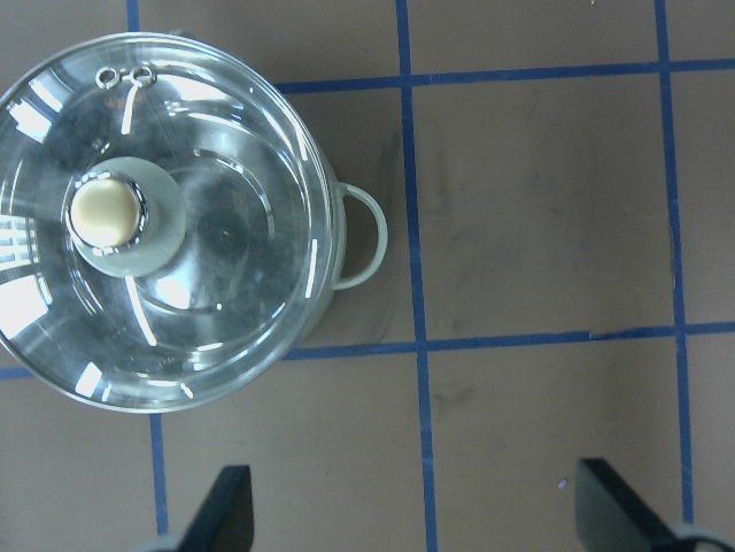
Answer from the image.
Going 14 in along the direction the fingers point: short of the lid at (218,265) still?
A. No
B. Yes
A
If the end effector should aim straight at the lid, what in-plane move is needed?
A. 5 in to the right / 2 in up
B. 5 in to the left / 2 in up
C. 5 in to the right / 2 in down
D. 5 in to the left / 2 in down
B
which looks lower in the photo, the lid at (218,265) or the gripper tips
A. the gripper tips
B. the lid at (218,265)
A
